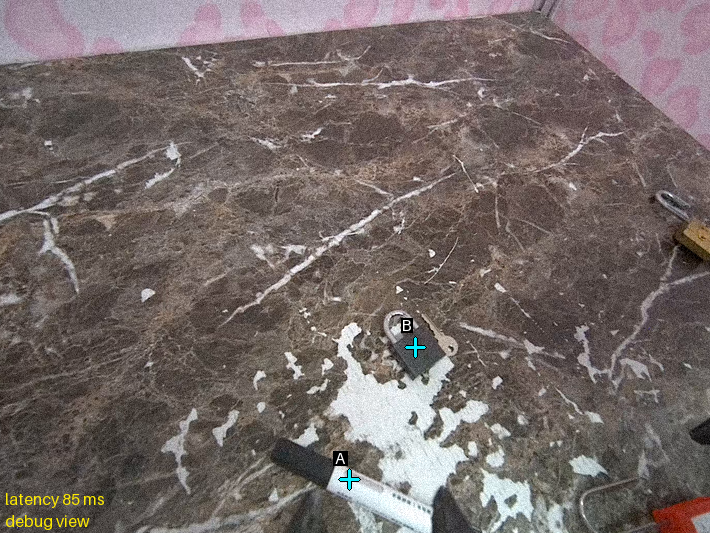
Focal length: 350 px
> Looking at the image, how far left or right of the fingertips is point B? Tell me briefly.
Approximately 3.3 cm right.
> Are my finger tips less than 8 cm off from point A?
no
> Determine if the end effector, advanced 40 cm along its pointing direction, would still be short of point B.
no
